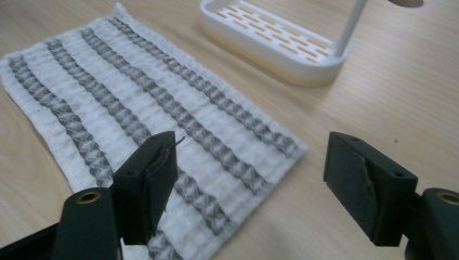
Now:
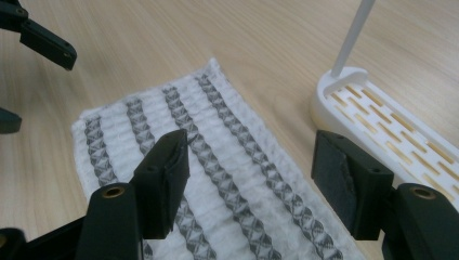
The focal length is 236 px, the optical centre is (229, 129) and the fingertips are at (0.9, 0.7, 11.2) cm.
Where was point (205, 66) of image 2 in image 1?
[113, 11]
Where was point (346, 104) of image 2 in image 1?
[227, 16]
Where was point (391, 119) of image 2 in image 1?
[259, 20]
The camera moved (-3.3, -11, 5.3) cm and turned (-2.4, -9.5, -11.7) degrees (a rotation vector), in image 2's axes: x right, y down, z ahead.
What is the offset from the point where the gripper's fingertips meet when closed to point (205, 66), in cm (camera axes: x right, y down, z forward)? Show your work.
Match in image 1: (113, 11)
Lens distortion: small
Corrected for the turn = (113, 11) rotated by (2.4, 9.5, 11.7) degrees = (182, -11)
Shift in y = -11 - 66 = -77 px
Pixels from centre = -11 - 129 = -140 px
Depth = (focal length * move down - pixels from centre * move ahead) / shift = (236 * (-11) - (-140) * 5.3) / (-77) = (-2596 - (-742)) / (-77) = -1854 / (-77) = 24.1 cm
Right of the camera = (x - centre x) * depth / focal length = (205 - 229) * 24.1 / 236 = -2.5 cm
Down from the camera = (y - centre y) * depth / focal length = (66 - 129) * 24.1 / 236 = -6.4 cm
Offset = (right, down, depth) - fingertips = (-2.5, -6.4, 24.1) - (0.9, 0.7, 11.2) = (-3.4, -7.1, 12.9) cm
Is that point where the fingertips would close? no
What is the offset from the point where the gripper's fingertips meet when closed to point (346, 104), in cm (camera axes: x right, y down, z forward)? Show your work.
Match in image 1: (227, 16)
Lens distortion: small
Corrected for the turn = (227, 16) rotated by (2.4, 9.5, 11.7) degrees = (292, 7)
Shift in y = 7 - 104 = -97 px
Pixels from centre = 7 - 129 = -122 px
Depth = (focal length * move down - pixels from centre * move ahead) / shift = (236 * (-11) - (-122) * 5.3) / (-97) = (-2596 - (-646.6)) / (-97) = -1949.4 / (-97) = 20.1 cm
Right of the camera ~ 10.1 cm
Down from the camera ~ -2.2 cm
Offset = (right, down, depth) - fingertips = (10.1, -2.2, 20.1) - (0.9, 0.7, 11.2) = (9.2, -2.9, 8.9) cm
Is that point where the fingertips would close? no
